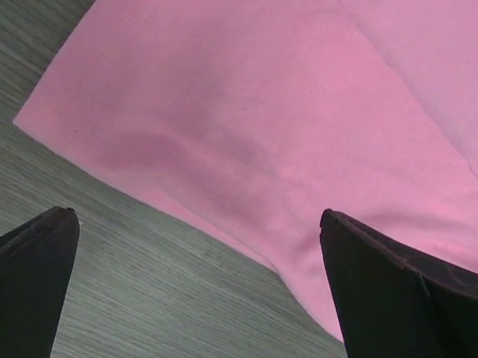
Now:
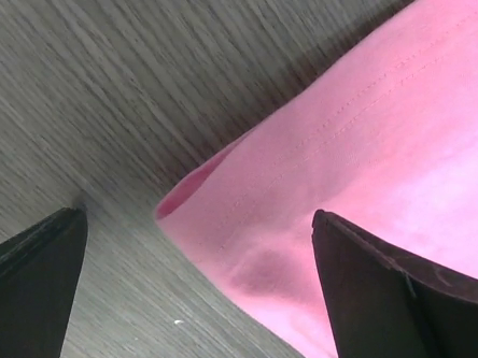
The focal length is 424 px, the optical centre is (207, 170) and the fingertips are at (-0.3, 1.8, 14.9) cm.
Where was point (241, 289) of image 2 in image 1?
[104, 166]
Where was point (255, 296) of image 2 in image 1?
[118, 169]
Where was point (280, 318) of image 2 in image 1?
[147, 185]
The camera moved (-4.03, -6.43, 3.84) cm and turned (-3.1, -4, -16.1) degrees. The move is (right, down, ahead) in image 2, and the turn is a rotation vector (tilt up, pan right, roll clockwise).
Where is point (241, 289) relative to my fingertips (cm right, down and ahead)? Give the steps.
Same point in image 1: (104, 166)
Lens distortion: small
With the camera's turn undone = (104, 166) rotated by (3.1, 4, 16.1) degrees = (142, 119)
Shift in y = 119 − 289 = -170 px
Pixels from centre = 119 − 170 = -51 px
Depth = (focal length × move down − pixels from centre × move ahead) ÷ shift = (424 × (-6.43) − (-51) × 3.84) ÷ (-170) = (-2726.32 − (-195.84)) ÷ (-170) = -2530.48 ÷ (-170) = 14.9 cm
Right of the camera = (x − centre x) × depth ÷ focal length = (241 − 207) × 14.9 ÷ 424 = 1.2 cm
Down from the camera = (y − centre y) × depth ÷ focal length = (289 − 170) × 14.9 ÷ 424 = 4.2 cm
From the fingertips = (right, down, depth) − fingertips = (1.2, 4.2, 14.9) − (-0.3, 1.8, 14.9) = (1.5, 2.4, 0.0) cm
Is that point where the fingertips would close? maybe
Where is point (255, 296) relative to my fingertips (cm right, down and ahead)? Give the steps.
Same point in image 1: (118, 169)
Lens distortion: small
With the camera's turn undone = (118, 169) rotated by (3.1, 4, 16.1) degrees = (155, 126)
Shift in y = 126 − 296 = -170 px
Pixels from centre = 126 − 170 = -44 px
Depth = (focal length × move down − pixels from centre × move ahead) ÷ shift = (424 × (-6.43) − (-44) × 3.84) ÷ (-170) = (-2726.32 − (-168.96)) ÷ (-170) = -2557.36 ÷ (-170) = 15.0 cm
Right of the camera = (x − centre x) × depth ÷ focal length = (255 − 207) × 15.0 ÷ 424 = 1.7 cm
Down from the camera = (y − centre y) × depth ÷ focal length = (296 − 170) × 15.0 ÷ 424 = 4.5 cm
From the fingertips = (right, down, depth) − fingertips = (1.7, 4.5, 15.0) − (-0.3, 1.8, 14.9) = (2.0, 2.7, 0.1) cm
Is that point where the fingertips would close? no
